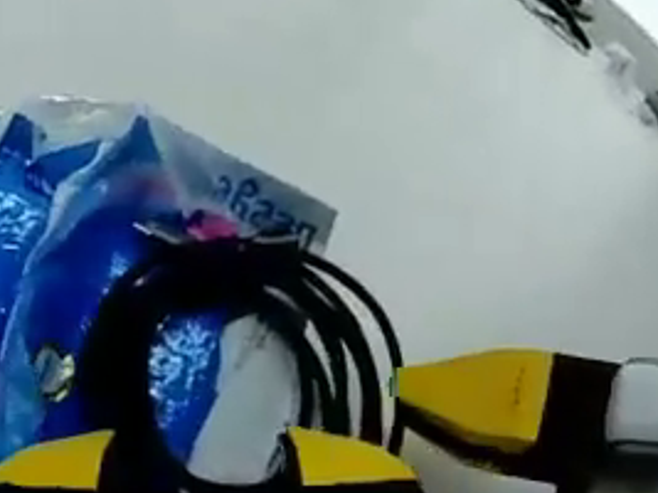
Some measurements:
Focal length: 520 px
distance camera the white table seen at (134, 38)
about 276 mm
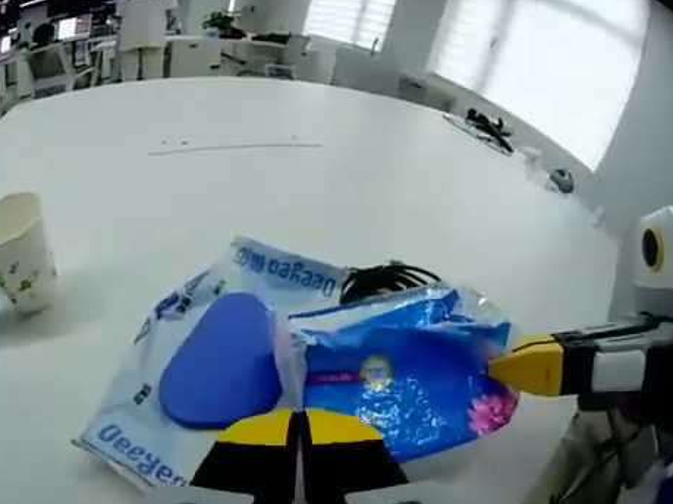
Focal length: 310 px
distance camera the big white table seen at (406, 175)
about 550 mm
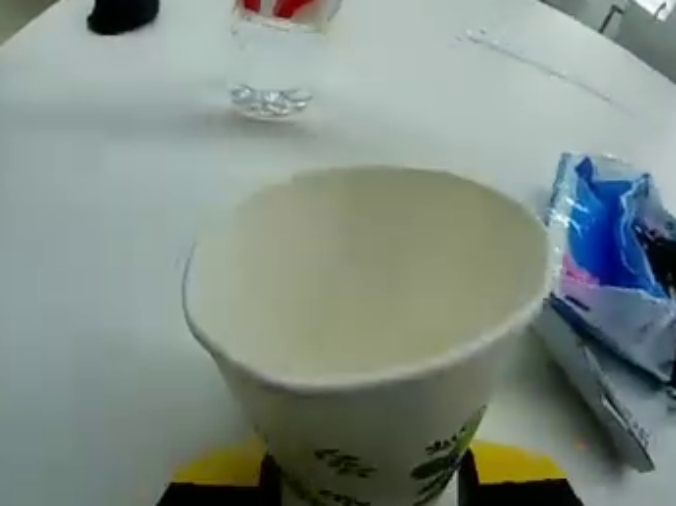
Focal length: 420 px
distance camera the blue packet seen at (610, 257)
about 185 mm
